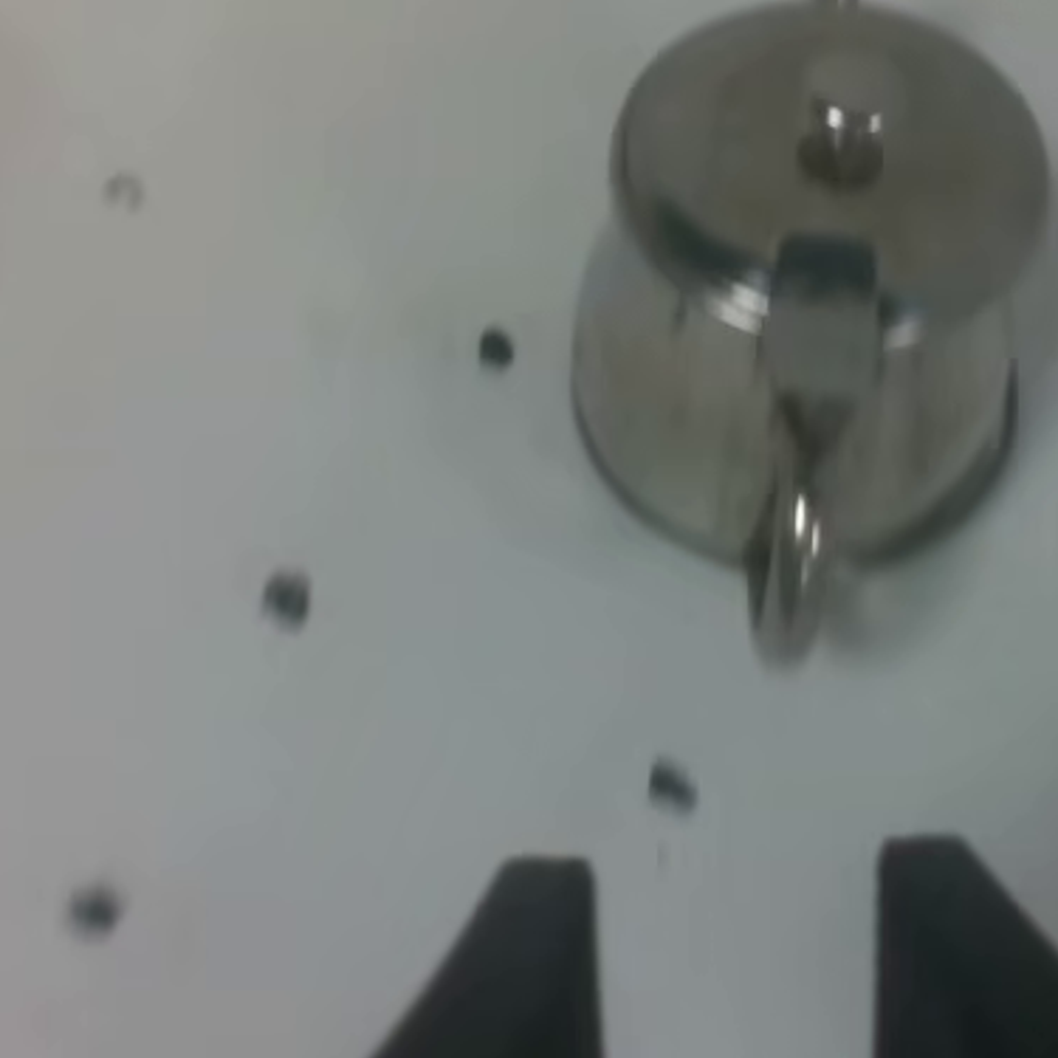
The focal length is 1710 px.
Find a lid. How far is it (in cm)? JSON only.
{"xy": [822, 114], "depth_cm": 27.6}
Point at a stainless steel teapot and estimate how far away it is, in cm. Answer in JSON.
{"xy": [830, 170], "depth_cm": 27.3}
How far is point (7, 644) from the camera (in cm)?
34.4
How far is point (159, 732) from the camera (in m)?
0.34
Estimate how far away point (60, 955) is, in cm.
31.9
